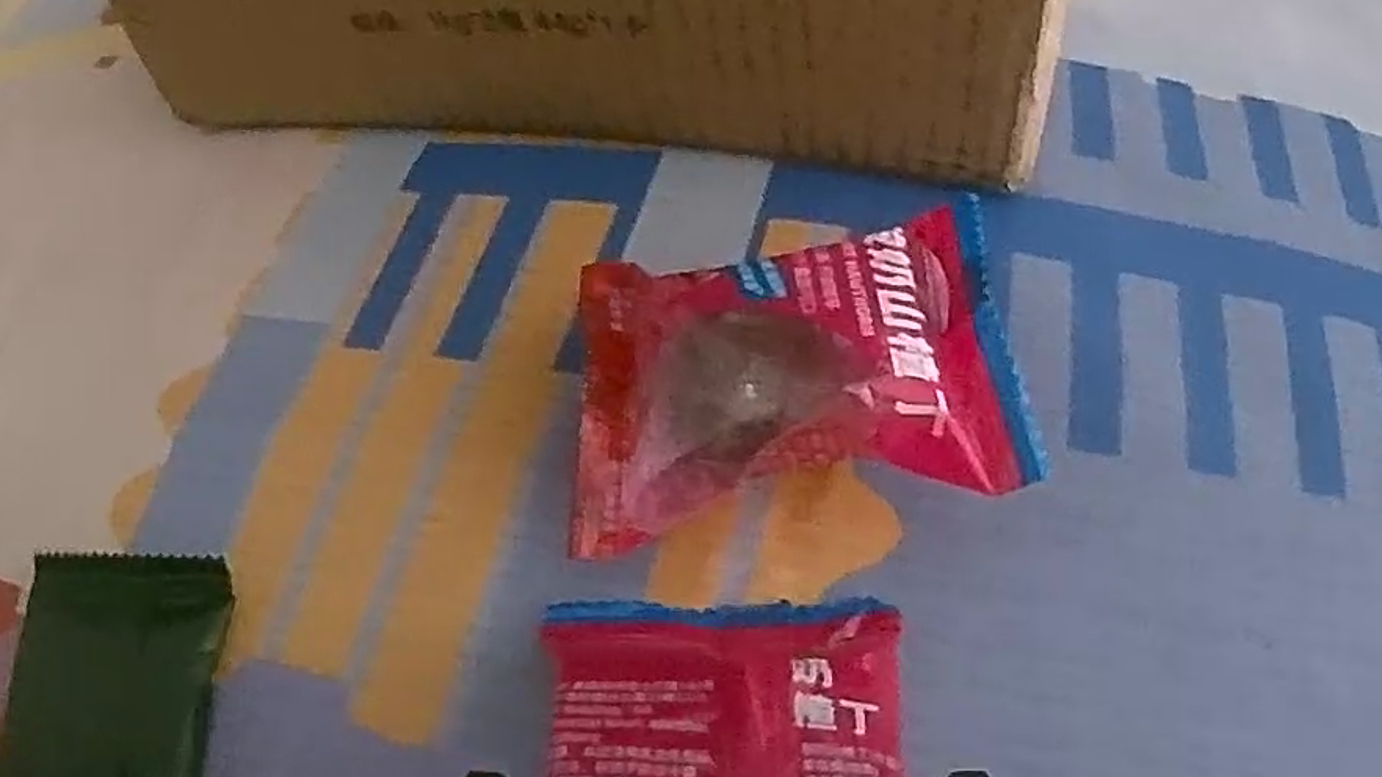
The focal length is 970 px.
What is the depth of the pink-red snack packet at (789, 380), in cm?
15.3
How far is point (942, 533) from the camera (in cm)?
15.8
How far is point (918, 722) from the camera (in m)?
0.14
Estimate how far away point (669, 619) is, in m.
0.13
